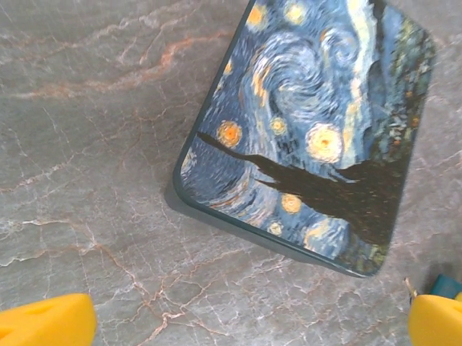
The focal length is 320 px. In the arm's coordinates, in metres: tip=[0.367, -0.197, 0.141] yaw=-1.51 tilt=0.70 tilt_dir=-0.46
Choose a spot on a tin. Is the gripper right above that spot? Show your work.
Tin: pixel (315, 136)
Spot straight below the gripper: (181, 270)
Error right in the picture ~ 0.059 m
Error up in the picture ~ 0.076 m
Picture right, in the arm's axes = (cos(yaw), sin(yaw)) = (cos(-1.51), sin(-1.51)) = (0.061, -0.998)
Picture up, in the arm's axes = (-sin(yaw), cos(yaw)) = (0.998, 0.061)
Move = error right * picture right + error up * picture up = 0.059 * (0.061, -0.998) + 0.076 * (0.998, 0.061) = (0.079, -0.054) m
Goal = tip + move = (0.367, -0.197) + (0.079, -0.054) = (0.446, -0.251) m
Distance to move = sqrt(0.079**2 + (-0.054)**2) = 0.096 m
Lined up (within 0.02 m)? 0.096 >= 0.02, so no
